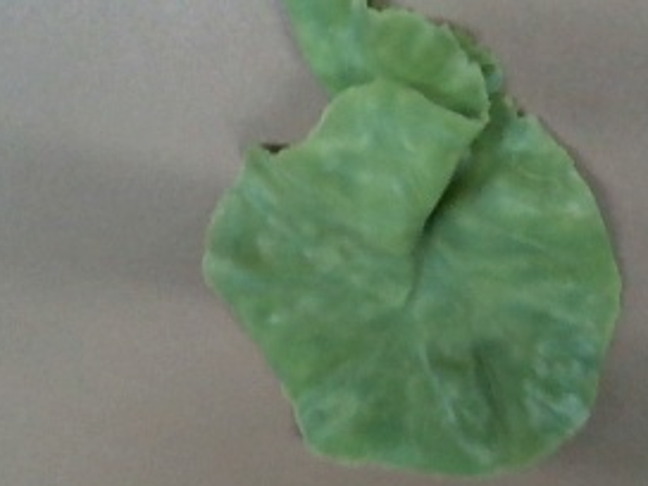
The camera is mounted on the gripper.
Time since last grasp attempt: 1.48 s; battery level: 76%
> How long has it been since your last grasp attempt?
1.48 s
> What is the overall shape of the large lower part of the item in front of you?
Roughly round, with an uneven edge
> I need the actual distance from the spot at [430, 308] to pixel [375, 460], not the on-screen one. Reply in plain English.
It comes to 5.0 centimeters.
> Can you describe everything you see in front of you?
A green, leaf-like item with a wrinkled surface and uneven edges lies on a plain greyish-brown surface. Part of it is folded over, and its upper end runs out of the top of the view. The image is somewhat blurry, and nothing else stands out.
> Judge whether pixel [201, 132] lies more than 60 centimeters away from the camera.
no
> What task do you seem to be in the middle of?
Possibly picking up a leafy green item, though no action is visible
